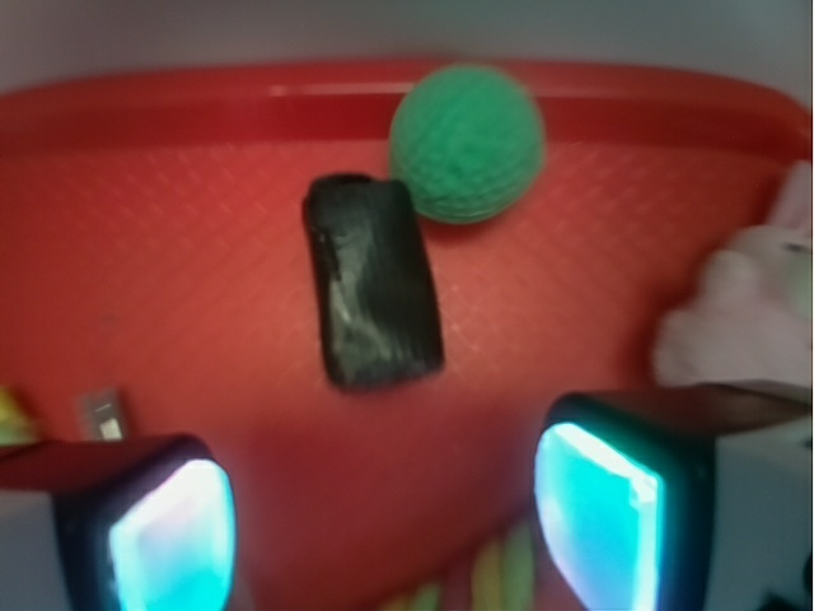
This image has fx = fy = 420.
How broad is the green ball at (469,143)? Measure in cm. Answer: roughly 4 centimeters
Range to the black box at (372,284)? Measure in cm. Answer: roughly 8 centimeters
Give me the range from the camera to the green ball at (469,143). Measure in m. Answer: roughly 0.09 meters
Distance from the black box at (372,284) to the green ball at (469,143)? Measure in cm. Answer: roughly 4 centimeters
